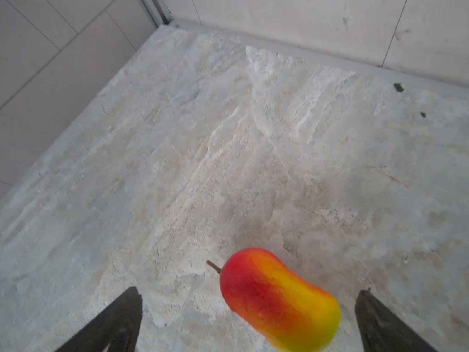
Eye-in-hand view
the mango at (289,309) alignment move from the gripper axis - Right 2.1 cm, then down 3.1 cm.
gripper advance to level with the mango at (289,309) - 1.4 cm.
